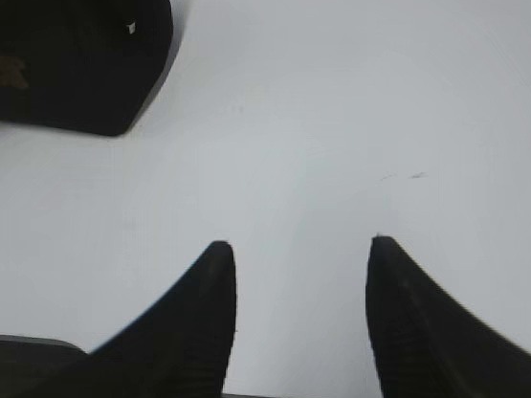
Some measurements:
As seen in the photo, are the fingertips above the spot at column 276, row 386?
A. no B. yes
B
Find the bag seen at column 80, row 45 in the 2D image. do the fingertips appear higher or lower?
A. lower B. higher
A
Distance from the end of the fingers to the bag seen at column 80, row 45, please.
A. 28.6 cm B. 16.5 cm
A
